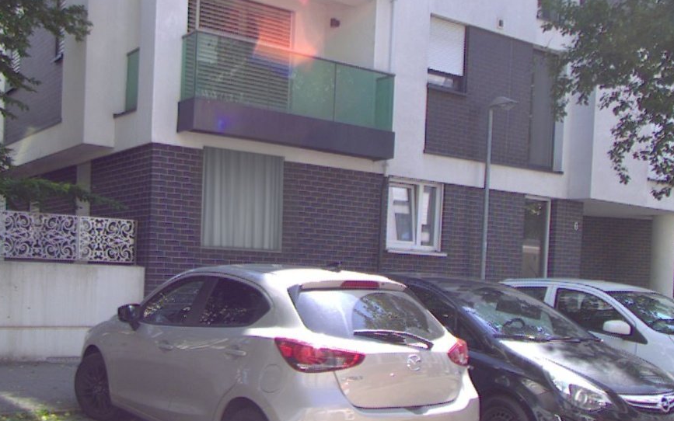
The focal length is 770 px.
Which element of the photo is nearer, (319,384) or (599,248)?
(319,384)

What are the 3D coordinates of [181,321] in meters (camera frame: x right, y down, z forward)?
(-1.11, 0.76, 5.38)

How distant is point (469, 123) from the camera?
1525 centimetres

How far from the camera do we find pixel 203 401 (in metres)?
4.96

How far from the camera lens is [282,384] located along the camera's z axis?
448cm

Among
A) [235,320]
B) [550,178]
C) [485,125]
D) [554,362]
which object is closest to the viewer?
[235,320]

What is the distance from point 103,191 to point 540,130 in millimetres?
9970

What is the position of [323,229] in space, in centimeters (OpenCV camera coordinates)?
(-24, 31, 1280)

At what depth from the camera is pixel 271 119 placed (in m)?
11.6

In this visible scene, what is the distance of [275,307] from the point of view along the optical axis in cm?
475

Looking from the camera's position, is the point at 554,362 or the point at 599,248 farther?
the point at 599,248

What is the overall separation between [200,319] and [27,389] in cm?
298

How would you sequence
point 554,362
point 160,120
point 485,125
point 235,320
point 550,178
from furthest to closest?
point 550,178 > point 485,125 > point 160,120 > point 554,362 > point 235,320

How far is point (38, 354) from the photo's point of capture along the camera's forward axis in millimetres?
9652

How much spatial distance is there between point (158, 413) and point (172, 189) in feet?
19.2

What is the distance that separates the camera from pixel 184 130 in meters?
11.1

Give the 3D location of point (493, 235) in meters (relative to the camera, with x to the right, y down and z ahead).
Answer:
(2.97, 0.50, 15.60)

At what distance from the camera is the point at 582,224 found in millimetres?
20429

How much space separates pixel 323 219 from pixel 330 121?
1.57 m

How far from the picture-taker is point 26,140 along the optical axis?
43.9ft

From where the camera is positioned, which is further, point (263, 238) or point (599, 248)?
point (599, 248)

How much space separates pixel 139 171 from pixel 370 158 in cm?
424

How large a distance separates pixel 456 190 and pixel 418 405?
407 inches
